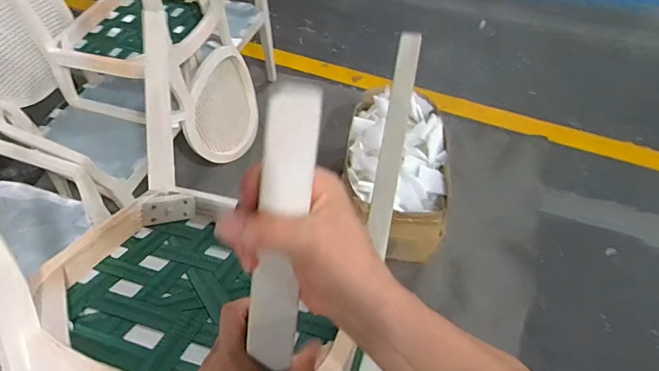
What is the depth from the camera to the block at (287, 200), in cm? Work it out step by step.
Edges: (296, 82), (266, 368)
Physical span parallel to the image plane ≈ 20.8 cm
Apparent span = √((296 − 266)² + (368 − 82)²) = 288 px
Focal length ≈ 420 px
Depth = focal length × physical span / apparent span = 420 × 20.8 / 288 = 30.3 cm
